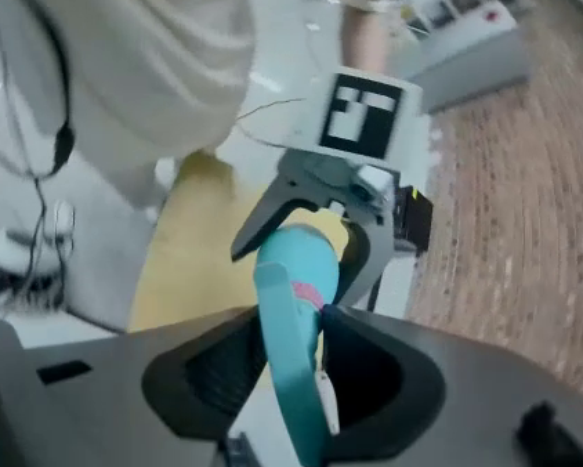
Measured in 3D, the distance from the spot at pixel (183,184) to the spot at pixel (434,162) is 217.9 cm.
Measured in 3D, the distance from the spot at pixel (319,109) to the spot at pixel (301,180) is 6.3 cm.
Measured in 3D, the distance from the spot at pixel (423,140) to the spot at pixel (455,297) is 165.0 cm.
